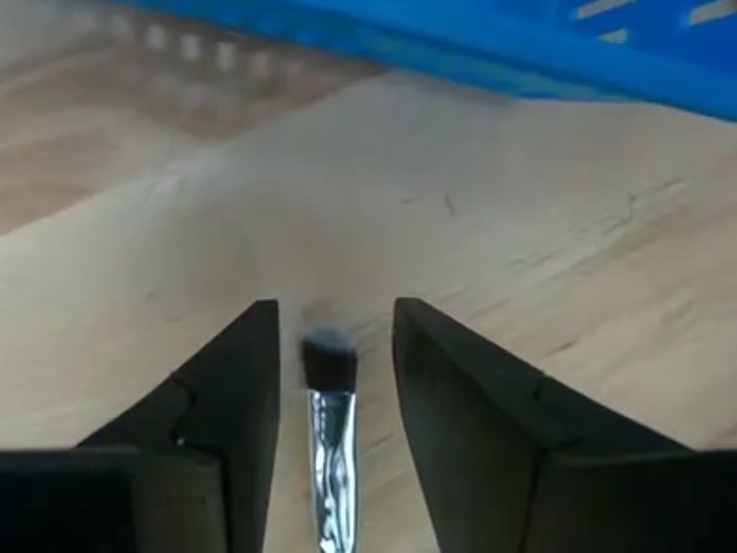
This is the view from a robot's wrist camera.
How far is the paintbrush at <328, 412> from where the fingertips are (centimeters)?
Around 2.0 cm to the paintbrush at <328, 412>.
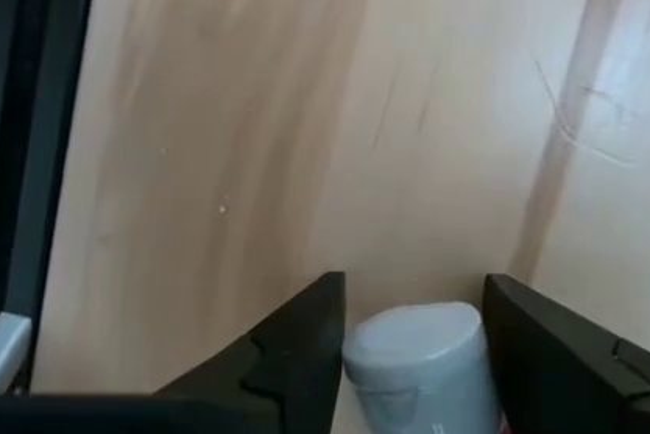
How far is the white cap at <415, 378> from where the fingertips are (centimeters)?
Around 2.8 cm to the white cap at <415, 378>.
